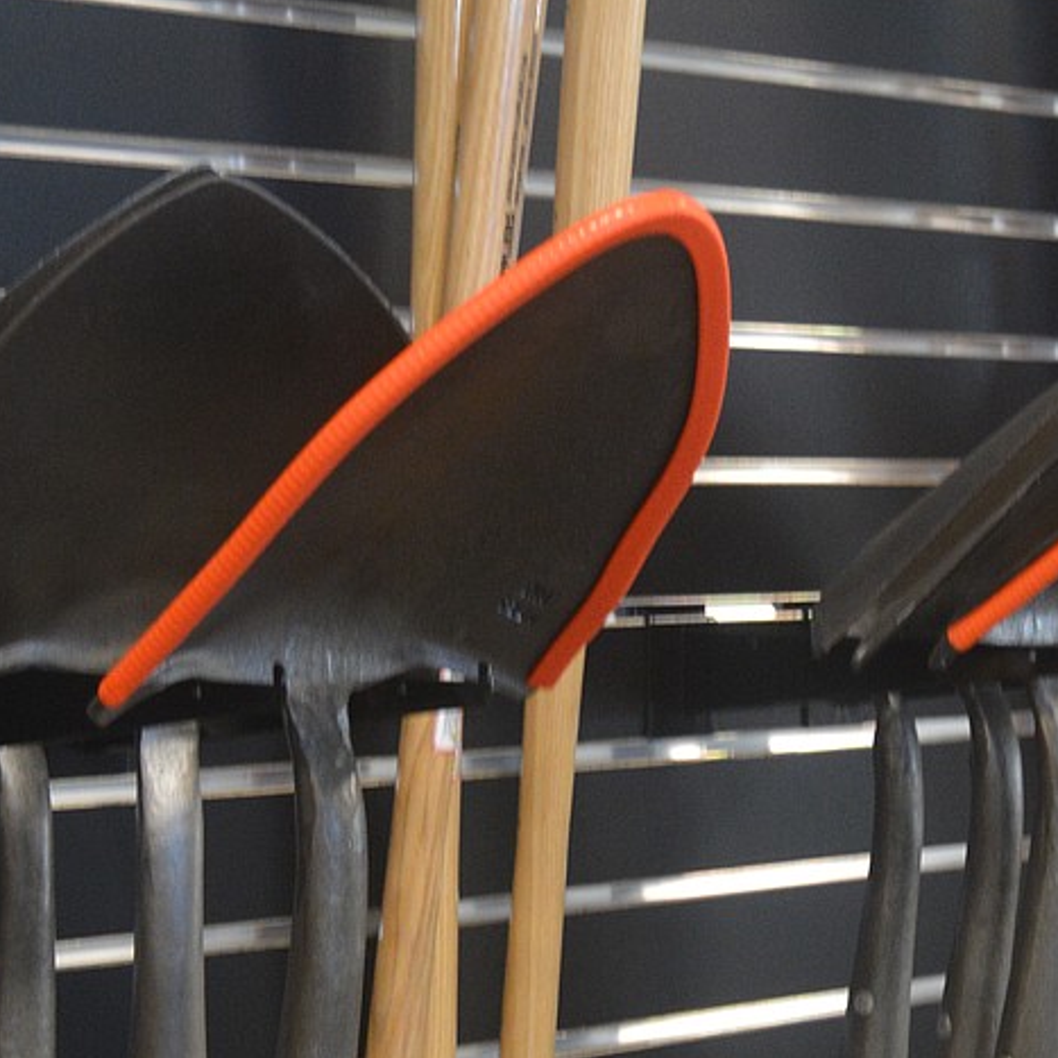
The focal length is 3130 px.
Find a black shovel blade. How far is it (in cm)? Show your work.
Location: (481, 481)
Edges: (107, 703), (728, 266)
Apparent span = sqrt((728 - 107)^2 + (703 - 266)^2) = 759 px
Real span: about 27.0 cm
Depth = focal length * real span / apparent span = 3130 * 27.0 / 759 = 111.3 cm
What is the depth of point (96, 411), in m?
1.148
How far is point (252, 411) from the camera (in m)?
1.180
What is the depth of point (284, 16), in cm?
144.8
